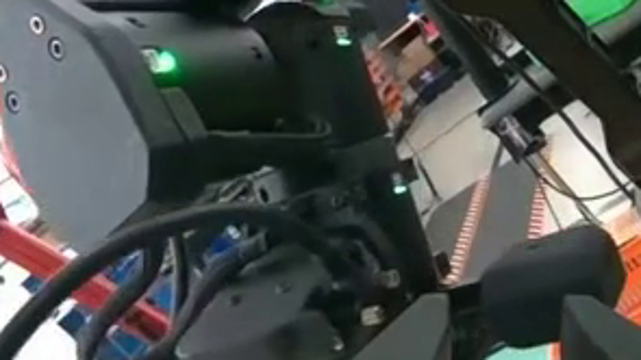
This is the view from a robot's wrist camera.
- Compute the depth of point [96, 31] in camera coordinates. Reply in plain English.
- The depth of point [96, 31] is 20.2 cm.
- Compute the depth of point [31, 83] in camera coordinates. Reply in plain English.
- The depth of point [31, 83] is 21.9 cm.
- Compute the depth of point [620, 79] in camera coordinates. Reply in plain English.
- The depth of point [620, 79] is 54.7 cm.
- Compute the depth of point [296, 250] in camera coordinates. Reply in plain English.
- The depth of point [296, 250] is 23.0 cm.
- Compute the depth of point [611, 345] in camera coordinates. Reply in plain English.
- The depth of point [611, 345] is 7.9 cm.
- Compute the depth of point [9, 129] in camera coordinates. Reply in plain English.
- The depth of point [9, 129] is 22.9 cm.
